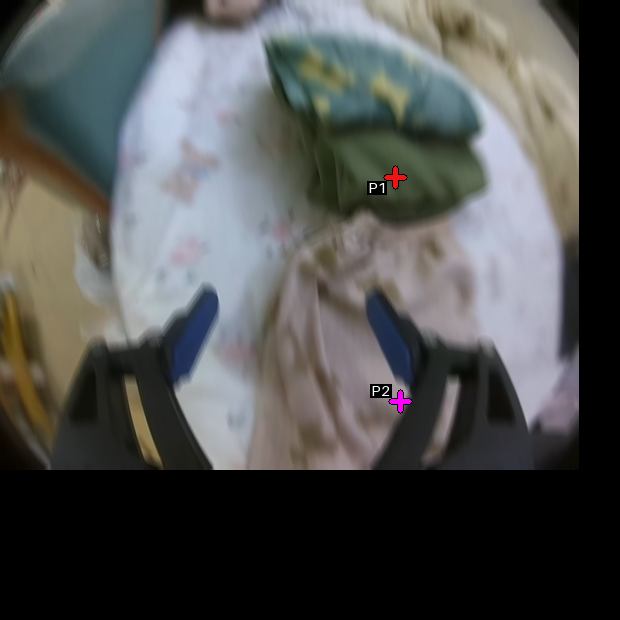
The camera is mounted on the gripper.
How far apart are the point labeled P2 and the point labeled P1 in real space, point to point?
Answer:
7.7 in
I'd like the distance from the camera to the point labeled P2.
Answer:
5.5 in
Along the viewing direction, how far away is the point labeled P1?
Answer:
6.0 in
